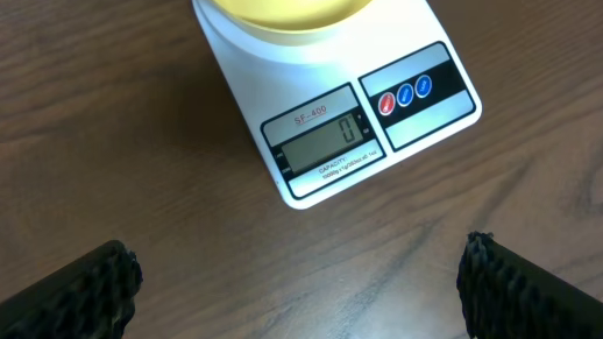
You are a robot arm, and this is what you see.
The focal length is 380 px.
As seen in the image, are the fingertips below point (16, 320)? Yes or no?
No.
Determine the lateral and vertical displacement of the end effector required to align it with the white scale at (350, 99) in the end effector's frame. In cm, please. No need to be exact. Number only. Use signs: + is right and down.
[3, 2]
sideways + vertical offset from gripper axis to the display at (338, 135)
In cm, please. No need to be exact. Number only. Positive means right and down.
[2, 4]
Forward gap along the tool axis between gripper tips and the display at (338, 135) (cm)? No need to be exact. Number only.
15
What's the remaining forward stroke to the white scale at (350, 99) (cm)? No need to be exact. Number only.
17
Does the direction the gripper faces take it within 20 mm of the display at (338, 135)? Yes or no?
No.
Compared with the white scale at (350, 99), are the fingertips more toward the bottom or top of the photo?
Bottom.
